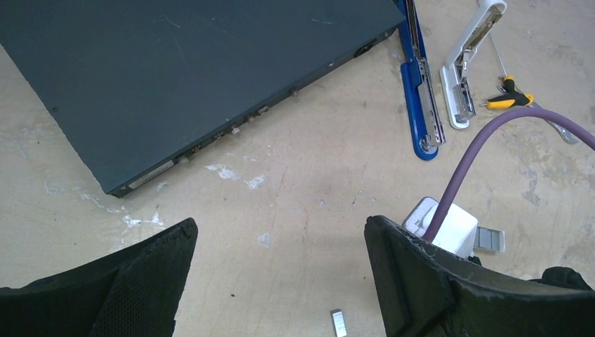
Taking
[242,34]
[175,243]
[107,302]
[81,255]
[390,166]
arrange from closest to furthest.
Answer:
[107,302], [175,243], [81,255], [242,34], [390,166]

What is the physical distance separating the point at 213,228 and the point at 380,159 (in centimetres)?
23.6

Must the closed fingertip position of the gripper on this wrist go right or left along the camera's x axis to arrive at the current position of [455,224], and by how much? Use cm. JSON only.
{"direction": "right", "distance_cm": 12.6}

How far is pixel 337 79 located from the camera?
1.407 feet

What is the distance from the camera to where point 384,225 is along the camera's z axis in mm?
131

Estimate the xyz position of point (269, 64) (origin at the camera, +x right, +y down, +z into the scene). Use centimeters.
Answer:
(-3.9, -12.7, 35.9)

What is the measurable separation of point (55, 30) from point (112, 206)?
0.630 ft

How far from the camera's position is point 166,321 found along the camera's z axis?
0.111 meters

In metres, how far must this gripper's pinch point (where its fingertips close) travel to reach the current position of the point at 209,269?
0.224

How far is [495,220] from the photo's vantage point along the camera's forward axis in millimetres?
437

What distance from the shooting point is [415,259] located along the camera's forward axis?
0.317 ft

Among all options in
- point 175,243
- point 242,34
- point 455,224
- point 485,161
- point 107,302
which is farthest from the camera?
point 485,161

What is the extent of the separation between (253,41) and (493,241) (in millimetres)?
417

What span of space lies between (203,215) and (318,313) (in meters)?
0.175

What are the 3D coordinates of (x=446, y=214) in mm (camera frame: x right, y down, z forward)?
(110, 33, 229)

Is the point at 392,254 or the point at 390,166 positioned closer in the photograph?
the point at 392,254

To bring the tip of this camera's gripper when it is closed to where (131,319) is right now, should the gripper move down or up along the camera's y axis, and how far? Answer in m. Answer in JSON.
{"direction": "down", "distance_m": 0.018}

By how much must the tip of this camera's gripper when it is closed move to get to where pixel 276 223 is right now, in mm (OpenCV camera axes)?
(-23, 38, 214)

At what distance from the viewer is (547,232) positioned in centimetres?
45.5

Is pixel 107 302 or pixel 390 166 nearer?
pixel 107 302

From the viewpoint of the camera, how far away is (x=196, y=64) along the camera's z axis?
0.338 meters

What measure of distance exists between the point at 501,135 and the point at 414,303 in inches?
19.03

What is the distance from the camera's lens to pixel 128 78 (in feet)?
1.039

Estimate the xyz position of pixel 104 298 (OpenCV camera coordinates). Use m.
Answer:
(-0.049, 0.032, 0.074)

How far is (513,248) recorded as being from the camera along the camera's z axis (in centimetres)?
43.4

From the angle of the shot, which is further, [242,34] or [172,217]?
[242,34]

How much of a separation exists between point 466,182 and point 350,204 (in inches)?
7.46
